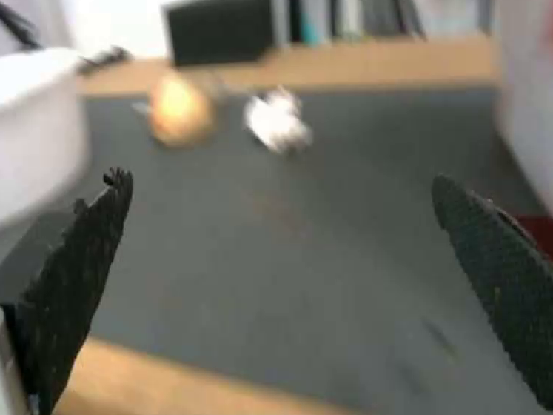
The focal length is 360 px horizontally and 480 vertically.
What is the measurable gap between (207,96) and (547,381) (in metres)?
0.405

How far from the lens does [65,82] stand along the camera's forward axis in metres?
0.344

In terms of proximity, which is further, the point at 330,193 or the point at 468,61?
the point at 468,61

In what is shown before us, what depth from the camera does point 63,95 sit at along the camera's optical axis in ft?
1.122

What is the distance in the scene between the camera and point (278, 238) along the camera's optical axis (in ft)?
0.941

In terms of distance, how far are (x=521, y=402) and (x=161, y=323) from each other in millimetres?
201

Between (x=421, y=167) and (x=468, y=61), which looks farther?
(x=468, y=61)

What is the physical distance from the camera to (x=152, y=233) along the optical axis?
12.18 inches

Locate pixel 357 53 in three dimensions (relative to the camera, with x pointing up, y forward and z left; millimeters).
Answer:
(202, 629, -142)

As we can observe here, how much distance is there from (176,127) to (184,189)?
0.081m

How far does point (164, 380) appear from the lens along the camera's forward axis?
0.207m

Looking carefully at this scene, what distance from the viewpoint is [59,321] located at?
0.079m

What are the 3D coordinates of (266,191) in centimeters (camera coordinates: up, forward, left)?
(1.1, 34.0, 1.0)

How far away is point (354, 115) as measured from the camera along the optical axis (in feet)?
1.436

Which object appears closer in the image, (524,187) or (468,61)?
(524,187)

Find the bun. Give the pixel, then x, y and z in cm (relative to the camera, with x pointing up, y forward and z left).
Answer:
(179, 110), at (8.5, 41.1, 11.4)

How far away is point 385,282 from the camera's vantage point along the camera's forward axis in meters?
0.241

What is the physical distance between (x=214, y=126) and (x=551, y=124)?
13.44 inches
